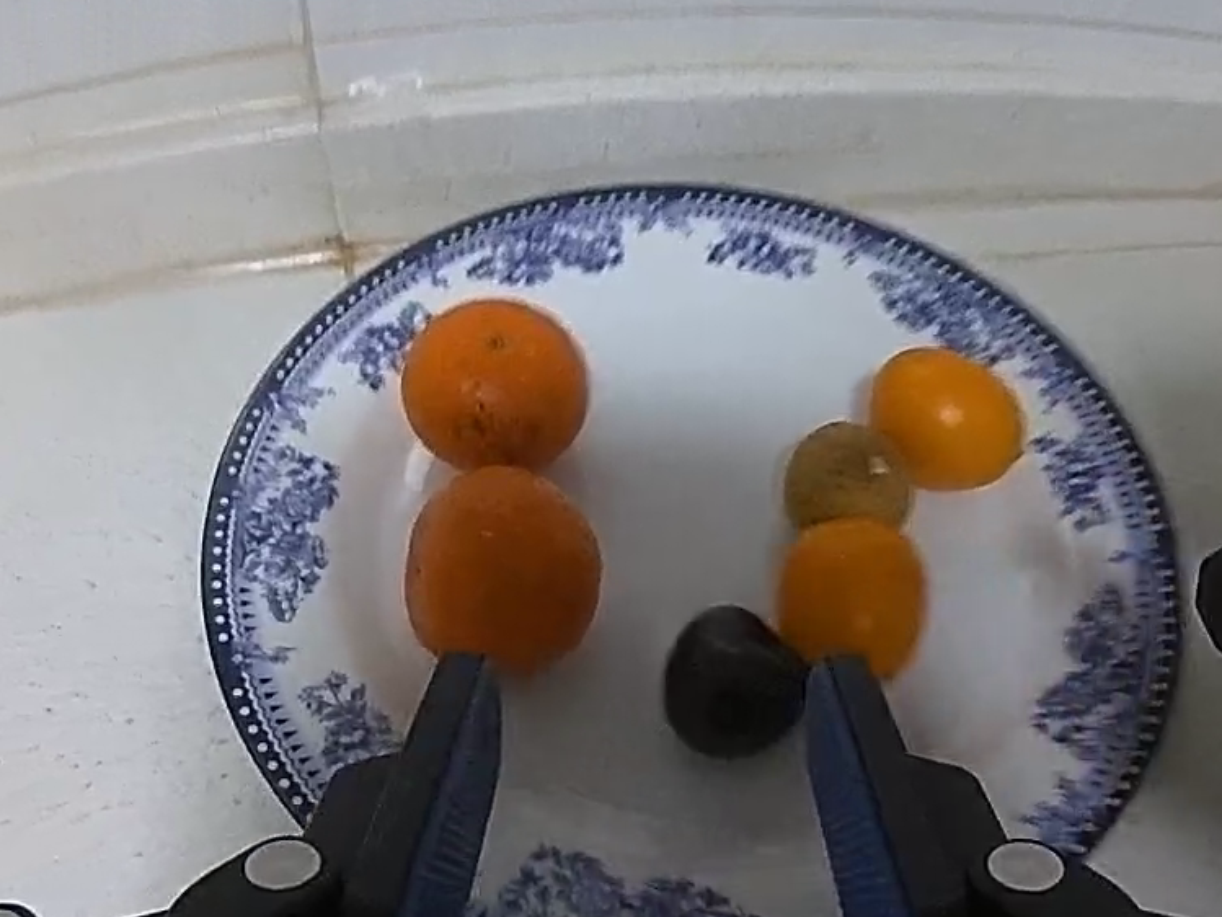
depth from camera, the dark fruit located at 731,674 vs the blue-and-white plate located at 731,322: closer
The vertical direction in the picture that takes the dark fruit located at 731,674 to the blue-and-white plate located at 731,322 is up.
